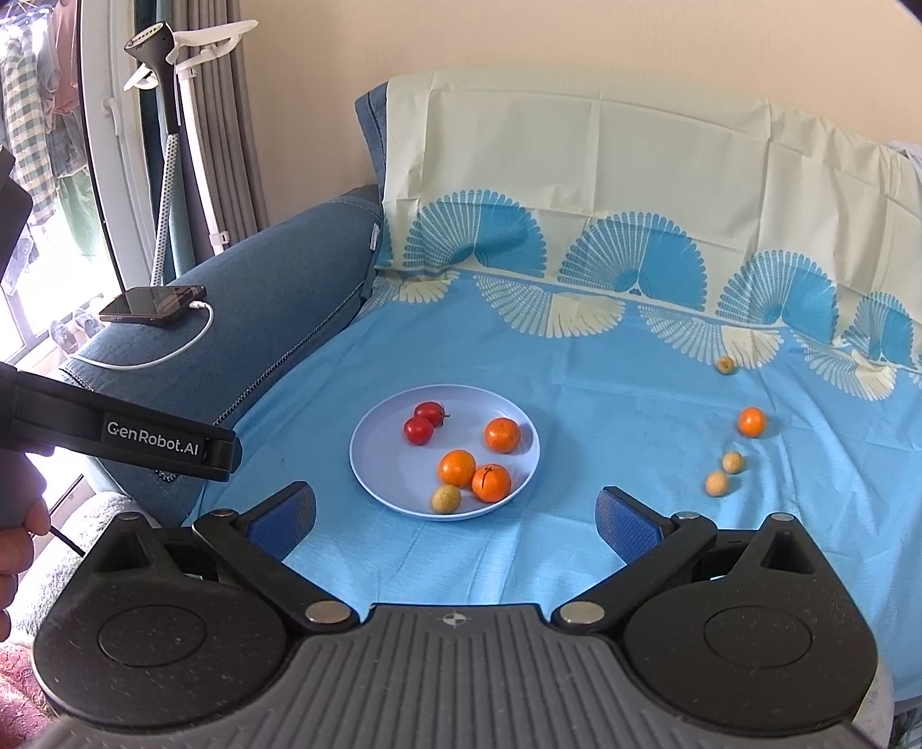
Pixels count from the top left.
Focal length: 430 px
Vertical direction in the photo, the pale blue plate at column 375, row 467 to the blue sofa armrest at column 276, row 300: up.
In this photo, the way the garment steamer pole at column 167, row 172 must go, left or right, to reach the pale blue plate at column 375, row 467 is right.
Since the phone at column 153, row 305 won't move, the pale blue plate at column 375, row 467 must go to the left in the image to meet it.
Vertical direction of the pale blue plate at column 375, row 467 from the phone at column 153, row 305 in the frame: down
